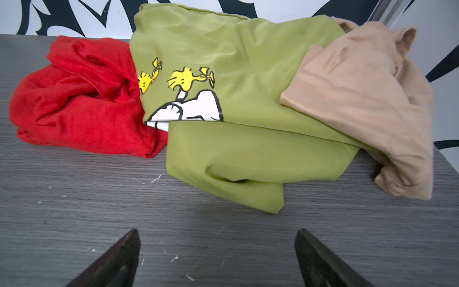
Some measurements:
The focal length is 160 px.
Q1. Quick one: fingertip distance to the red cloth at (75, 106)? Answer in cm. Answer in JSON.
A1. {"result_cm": 18.2}

